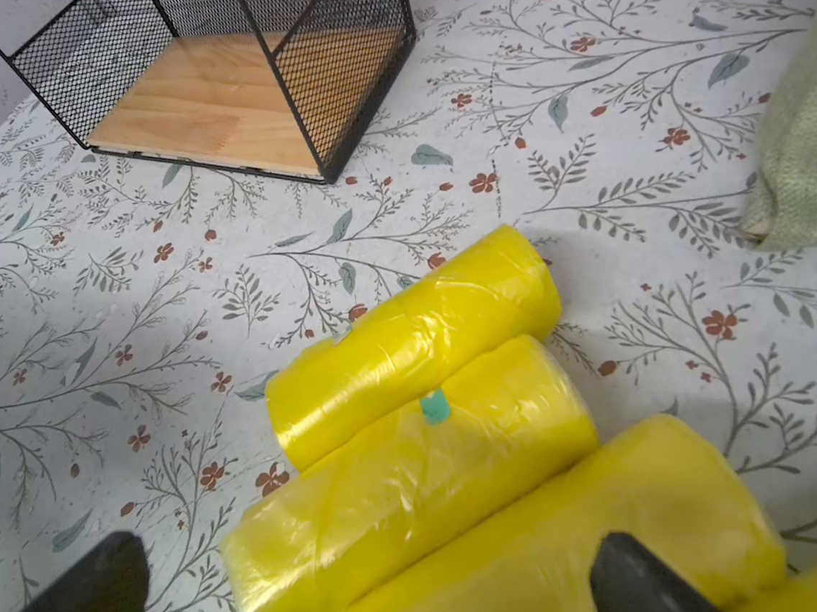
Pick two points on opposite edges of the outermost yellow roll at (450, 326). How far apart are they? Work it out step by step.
Real size ~ 13.3 cm
Opposite edges: (277, 435), (546, 267)
Apparent size = sqrt((546 - 277)**2 + (435 - 267)**2) = 317 px
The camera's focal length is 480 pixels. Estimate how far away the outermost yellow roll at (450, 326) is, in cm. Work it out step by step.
Distance from the camera = focal length * real size / apparent size = 480 * 13.3 / 317 = 20.1 cm
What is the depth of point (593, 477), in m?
0.161
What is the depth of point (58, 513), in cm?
27.2
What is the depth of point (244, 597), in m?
0.167
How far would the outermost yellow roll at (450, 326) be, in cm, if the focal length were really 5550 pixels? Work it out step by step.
Distance from the camera = focal length * real size / apparent size = 5550 * 13.3 / 317 = 232.9 cm
